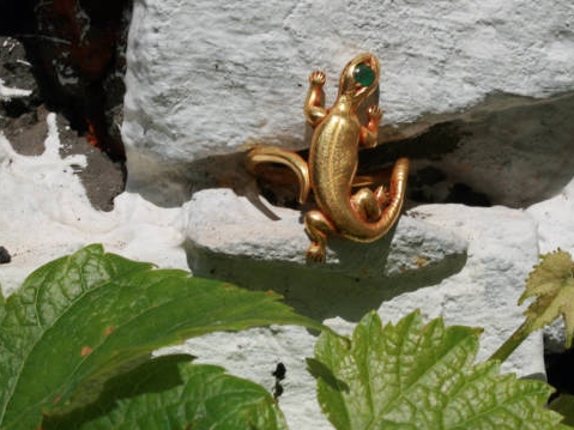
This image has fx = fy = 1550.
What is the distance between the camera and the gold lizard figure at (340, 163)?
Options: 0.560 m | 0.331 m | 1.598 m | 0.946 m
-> 0.331 m
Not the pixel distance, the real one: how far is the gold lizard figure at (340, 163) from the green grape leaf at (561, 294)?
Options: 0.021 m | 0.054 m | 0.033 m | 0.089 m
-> 0.054 m
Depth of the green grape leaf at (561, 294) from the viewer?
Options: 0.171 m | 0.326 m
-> 0.326 m
